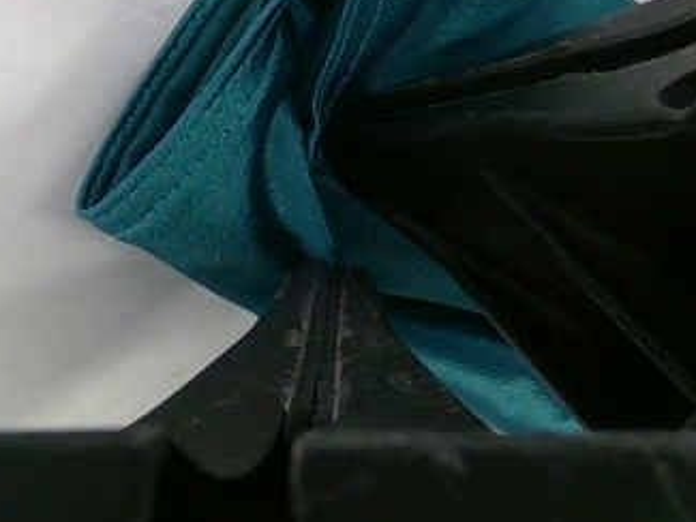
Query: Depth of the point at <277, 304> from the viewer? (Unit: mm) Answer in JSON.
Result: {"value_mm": 120}
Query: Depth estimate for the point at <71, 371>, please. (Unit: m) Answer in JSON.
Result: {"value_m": 0.165}
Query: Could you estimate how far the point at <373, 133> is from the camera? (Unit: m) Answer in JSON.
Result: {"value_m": 0.139}
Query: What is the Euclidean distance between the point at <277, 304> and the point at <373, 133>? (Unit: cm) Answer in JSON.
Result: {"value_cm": 3.6}
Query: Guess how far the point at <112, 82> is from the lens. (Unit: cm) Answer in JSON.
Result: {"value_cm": 14.9}
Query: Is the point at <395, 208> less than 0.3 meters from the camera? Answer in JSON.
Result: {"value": true}
